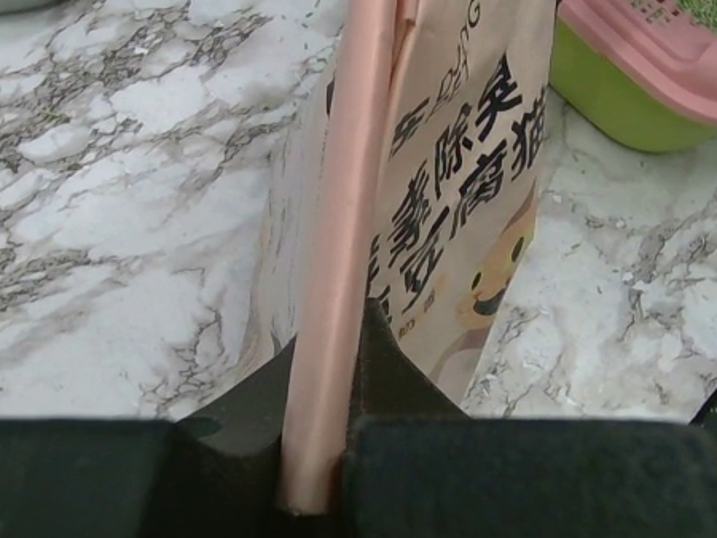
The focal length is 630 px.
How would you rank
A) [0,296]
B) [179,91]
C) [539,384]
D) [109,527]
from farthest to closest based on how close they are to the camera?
1. [179,91]
2. [539,384]
3. [0,296]
4. [109,527]

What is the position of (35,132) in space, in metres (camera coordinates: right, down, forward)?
(-0.190, -0.080, 0.367)

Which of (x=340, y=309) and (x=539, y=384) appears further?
(x=539, y=384)

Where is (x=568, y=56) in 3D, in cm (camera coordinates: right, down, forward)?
(13.7, -13.9, 39.6)

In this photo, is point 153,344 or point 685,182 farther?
point 685,182

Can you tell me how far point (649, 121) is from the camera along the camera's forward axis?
38.9cm

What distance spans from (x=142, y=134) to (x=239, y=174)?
0.06 metres

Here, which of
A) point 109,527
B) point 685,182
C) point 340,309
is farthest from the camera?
point 685,182

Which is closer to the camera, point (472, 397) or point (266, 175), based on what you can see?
point (472, 397)

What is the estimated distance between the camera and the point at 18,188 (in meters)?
0.35

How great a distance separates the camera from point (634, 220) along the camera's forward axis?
0.41 m

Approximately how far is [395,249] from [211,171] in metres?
0.25

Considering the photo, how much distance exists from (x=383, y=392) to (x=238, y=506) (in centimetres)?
4.2

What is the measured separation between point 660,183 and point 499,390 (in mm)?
199

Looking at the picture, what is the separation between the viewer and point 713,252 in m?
0.41

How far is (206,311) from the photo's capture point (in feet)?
1.13

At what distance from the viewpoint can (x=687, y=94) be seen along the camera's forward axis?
34.9 centimetres

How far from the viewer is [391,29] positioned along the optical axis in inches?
3.32

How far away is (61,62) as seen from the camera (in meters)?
0.39

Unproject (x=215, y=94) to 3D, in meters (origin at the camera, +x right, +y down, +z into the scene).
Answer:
(-0.091, -0.112, 0.397)

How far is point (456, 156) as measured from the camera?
0.17 metres

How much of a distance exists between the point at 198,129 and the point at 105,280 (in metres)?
0.11

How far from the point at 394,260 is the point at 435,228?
0.083 ft
